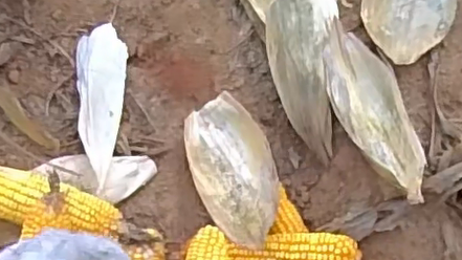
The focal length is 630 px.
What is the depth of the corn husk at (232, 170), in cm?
67.2
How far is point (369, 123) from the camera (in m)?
0.626
